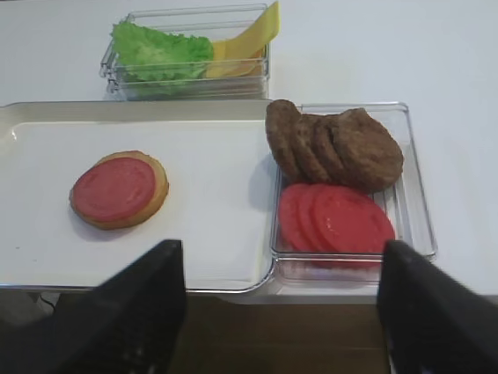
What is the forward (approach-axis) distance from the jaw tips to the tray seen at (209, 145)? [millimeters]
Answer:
approximately 377 mm
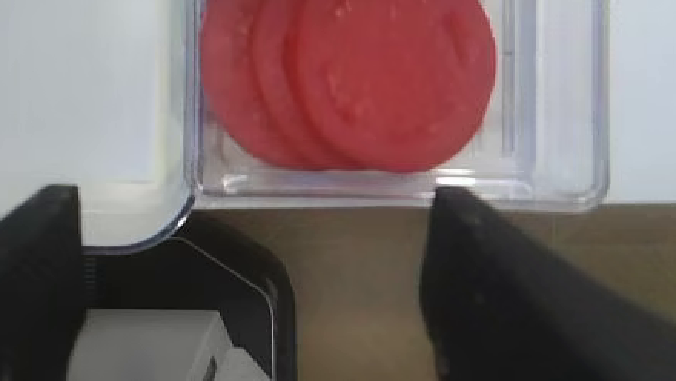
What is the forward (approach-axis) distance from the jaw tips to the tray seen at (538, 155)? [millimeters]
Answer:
approximately 148 mm
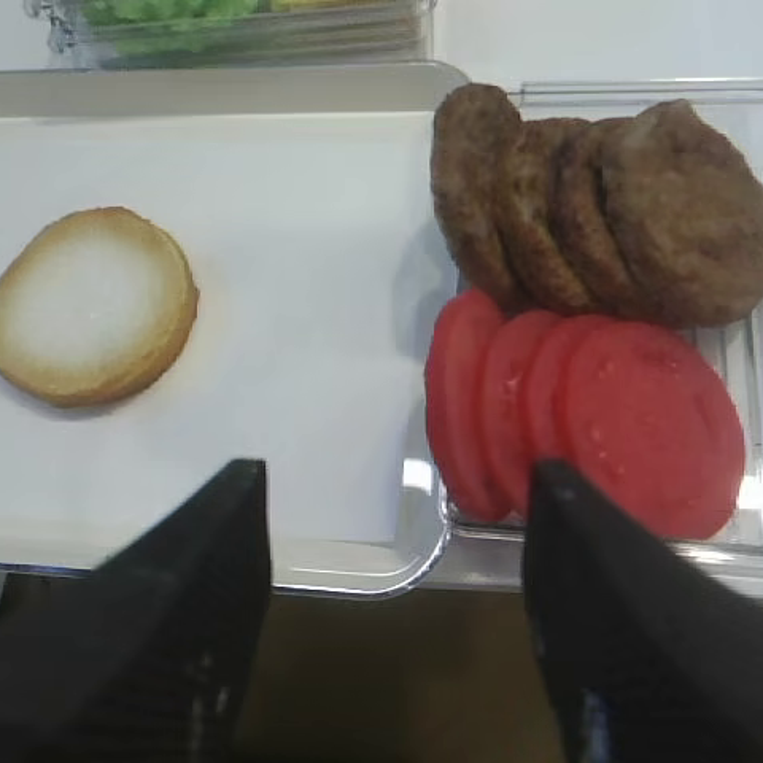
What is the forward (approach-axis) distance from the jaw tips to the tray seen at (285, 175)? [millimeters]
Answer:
approximately 288 mm
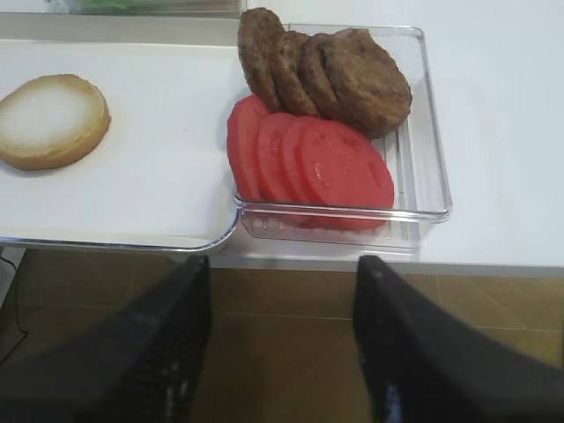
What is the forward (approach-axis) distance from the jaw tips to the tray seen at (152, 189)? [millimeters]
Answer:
approximately 200 mm
